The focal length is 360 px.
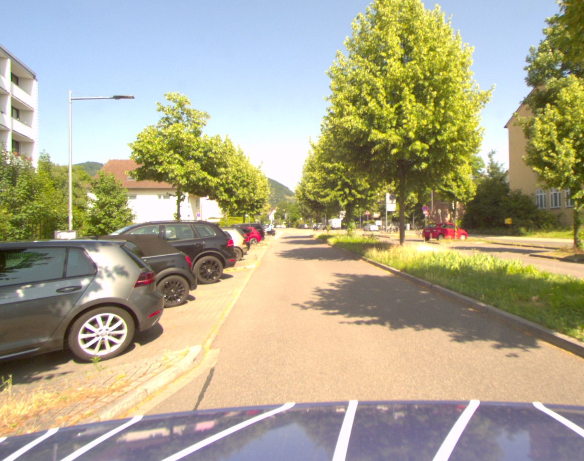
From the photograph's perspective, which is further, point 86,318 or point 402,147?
point 402,147

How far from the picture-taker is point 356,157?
511 inches

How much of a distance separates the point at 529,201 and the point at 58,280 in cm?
3492

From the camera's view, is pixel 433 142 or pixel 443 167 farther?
pixel 443 167

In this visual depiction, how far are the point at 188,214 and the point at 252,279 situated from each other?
156 ft

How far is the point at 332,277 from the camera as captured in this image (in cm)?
1059

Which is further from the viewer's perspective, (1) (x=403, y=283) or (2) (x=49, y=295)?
(1) (x=403, y=283)

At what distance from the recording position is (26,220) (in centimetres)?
1979

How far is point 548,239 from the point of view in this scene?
2351cm

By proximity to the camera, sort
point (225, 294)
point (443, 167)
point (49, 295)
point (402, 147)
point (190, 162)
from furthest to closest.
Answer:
point (190, 162)
point (443, 167)
point (402, 147)
point (225, 294)
point (49, 295)

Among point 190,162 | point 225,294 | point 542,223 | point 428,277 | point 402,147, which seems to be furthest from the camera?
point 542,223

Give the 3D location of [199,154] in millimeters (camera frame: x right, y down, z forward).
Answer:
(-2842, -2477, 12297)

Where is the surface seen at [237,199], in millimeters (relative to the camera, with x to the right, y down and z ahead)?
(-3090, -1922, 23250)

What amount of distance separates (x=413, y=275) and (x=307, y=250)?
12.9 meters

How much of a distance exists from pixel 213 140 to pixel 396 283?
7.77m

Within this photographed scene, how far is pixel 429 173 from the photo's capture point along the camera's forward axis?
13073 millimetres

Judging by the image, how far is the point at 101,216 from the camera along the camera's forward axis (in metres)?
34.2

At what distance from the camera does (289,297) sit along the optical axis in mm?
8254

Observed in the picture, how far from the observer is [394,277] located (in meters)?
9.61

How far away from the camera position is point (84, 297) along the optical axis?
15.0 feet

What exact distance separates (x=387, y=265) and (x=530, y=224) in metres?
23.6

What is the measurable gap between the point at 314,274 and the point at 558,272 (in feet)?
24.3

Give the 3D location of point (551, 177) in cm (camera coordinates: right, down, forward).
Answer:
(1062, -216, 1298)
